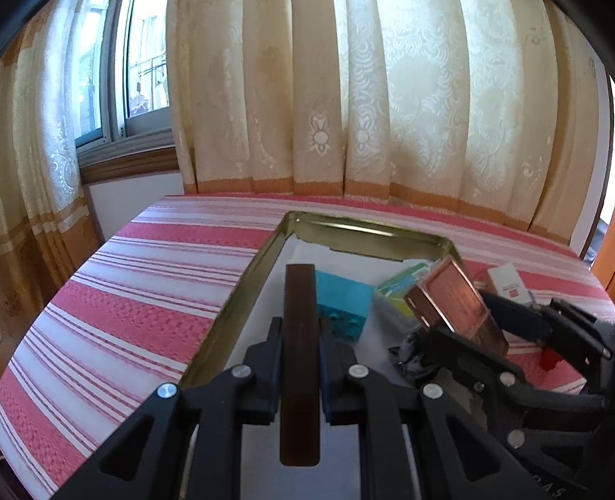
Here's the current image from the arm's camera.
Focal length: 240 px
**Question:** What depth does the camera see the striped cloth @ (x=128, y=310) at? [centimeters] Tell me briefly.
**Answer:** 19.9 centimeters from the camera.

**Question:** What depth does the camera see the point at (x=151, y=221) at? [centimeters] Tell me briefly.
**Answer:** 36.7 centimeters from the camera.

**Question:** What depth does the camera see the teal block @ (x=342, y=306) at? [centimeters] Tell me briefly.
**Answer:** 17.7 centimeters from the camera.

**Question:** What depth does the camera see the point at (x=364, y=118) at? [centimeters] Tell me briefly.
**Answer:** 35.4 centimeters from the camera.

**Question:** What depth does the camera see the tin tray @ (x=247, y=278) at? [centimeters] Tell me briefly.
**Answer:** 18.4 centimeters from the camera.

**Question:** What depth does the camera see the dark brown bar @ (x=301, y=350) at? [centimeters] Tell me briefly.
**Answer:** 9.6 centimeters from the camera.

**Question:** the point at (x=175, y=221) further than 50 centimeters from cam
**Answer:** No.

